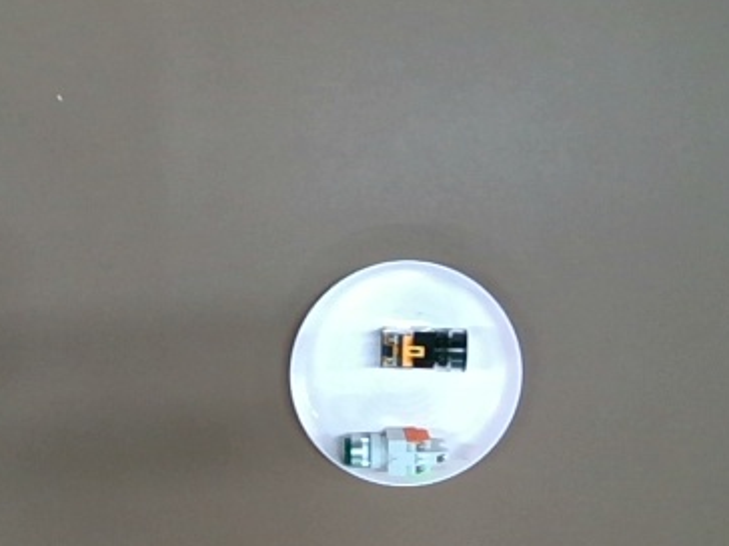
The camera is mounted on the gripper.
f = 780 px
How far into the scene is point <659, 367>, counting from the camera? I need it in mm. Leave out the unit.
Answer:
655
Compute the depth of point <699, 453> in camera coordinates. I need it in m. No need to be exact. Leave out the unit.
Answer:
0.66
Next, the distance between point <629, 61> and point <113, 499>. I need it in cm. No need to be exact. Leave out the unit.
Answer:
55
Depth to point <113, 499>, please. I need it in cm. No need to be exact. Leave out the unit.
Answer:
63
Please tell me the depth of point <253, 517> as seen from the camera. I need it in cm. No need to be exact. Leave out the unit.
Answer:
64
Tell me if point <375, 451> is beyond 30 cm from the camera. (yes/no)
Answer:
yes
